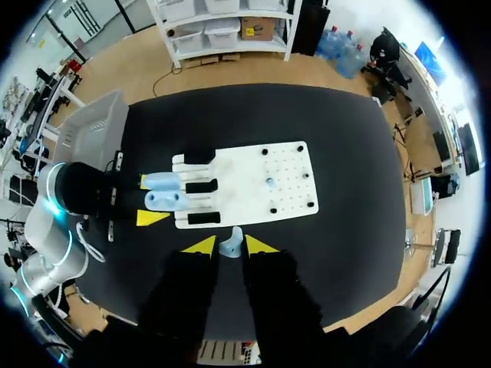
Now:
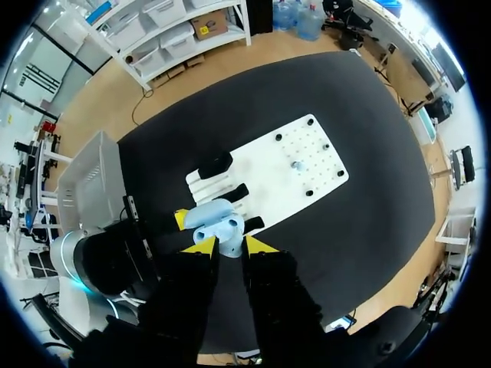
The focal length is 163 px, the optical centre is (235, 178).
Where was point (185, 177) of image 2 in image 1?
[172, 156]
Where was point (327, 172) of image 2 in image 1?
[298, 198]
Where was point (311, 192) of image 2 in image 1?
[275, 211]
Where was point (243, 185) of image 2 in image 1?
[215, 180]
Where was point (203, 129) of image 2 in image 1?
[204, 122]
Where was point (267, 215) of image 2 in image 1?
[226, 214]
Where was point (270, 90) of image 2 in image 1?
[276, 107]
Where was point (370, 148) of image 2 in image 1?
[351, 192]
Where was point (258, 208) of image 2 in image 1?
[221, 206]
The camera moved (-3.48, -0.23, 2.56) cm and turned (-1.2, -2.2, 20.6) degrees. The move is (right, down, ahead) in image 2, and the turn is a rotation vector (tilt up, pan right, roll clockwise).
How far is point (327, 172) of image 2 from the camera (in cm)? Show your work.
In image 1: (298, 198)
Lens distortion: too large to triangulate
Depth by eye ≈ 28.0 cm
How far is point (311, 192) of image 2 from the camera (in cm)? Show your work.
In image 1: (275, 211)
Lens distortion: too large to triangulate
Depth by eye ≈ 27.2 cm
